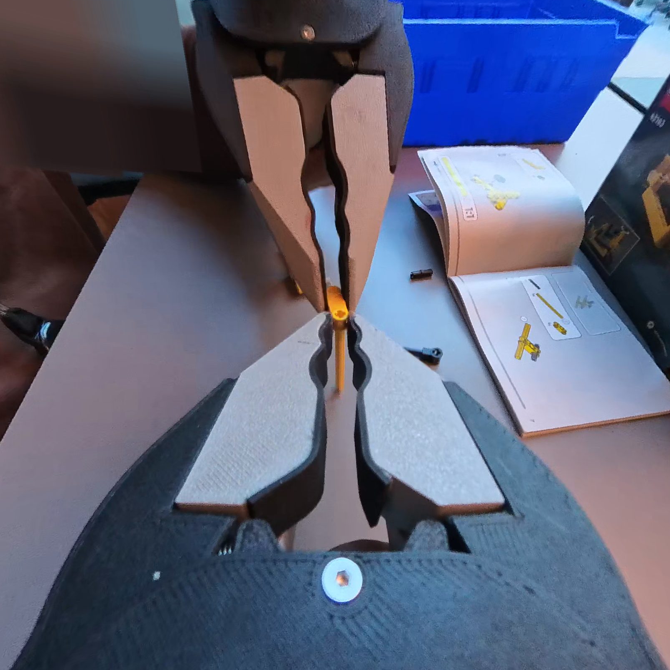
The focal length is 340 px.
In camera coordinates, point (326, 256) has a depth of 0.264 meters.
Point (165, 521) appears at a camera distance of 0.060 meters.
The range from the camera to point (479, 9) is 0.434 meters.
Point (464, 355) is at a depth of 0.209 meters.
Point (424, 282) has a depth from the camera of 0.249 meters.
